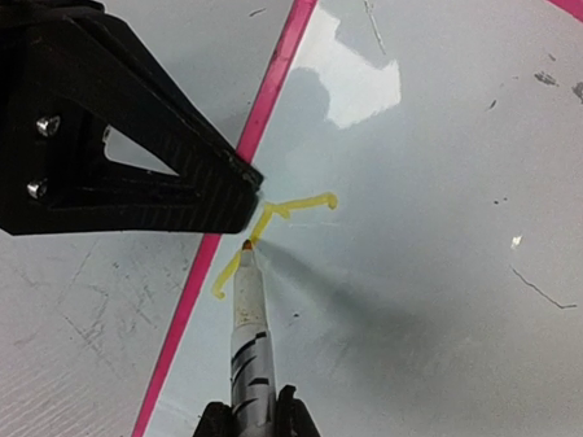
**Question:** What's the depth of the spot at pixel (35,157) in this frame? Give it in cm. Answer in a sentence.
**Answer:** The distance from the camera to the spot at pixel (35,157) is 10.9cm.

**Question:** What's the length of the vector from the spot at pixel (445,429) to the spot at pixel (68,123)? Give it in cm. Answer in a sentence.
**Answer:** The spot at pixel (445,429) and the spot at pixel (68,123) sit about 15.6cm from each other.

**Question:** Relative to the camera, is the spot at pixel (68,123) farther off than the spot at pixel (92,411)? (Y/N)
**Answer:** N

**Question:** distance camera the spot at pixel (445,429)
Give it in cm. Answer in a sentence.
**Answer:** Looking through the camera, the spot at pixel (445,429) is about 13.9cm away.

**Question:** What is the depth value of the spot at pixel (255,202)? Give it in cm. Answer in a sentence.
**Answer:** The spot at pixel (255,202) is at a depth of 12.8cm.

**Question:** Estimate the distance between the camera and the spot at pixel (30,156). Give it in cm. Answer in a sentence.
**Answer:** The depth of the spot at pixel (30,156) is 10.8cm.

**Question:** please estimate depth for the spot at pixel (450,345)
Give it in cm. Answer in a sentence.
**Answer:** From where the picture was taken, the spot at pixel (450,345) is about 12.7cm away.

**Question:** what's the real distance the spot at pixel (255,202) to the spot at pixel (35,157)
Give it in cm. Answer in a sentence.
**Answer:** The spot at pixel (255,202) and the spot at pixel (35,157) sit about 6.4cm from each other.

